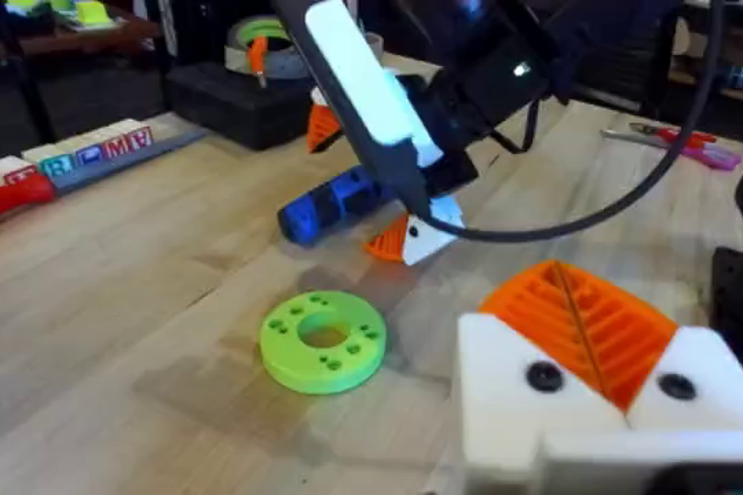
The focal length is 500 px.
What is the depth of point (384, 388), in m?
0.350
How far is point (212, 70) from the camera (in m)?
0.647
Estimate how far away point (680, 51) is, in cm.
176.5
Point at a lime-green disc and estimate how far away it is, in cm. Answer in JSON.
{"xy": [324, 330], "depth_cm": 37.7}
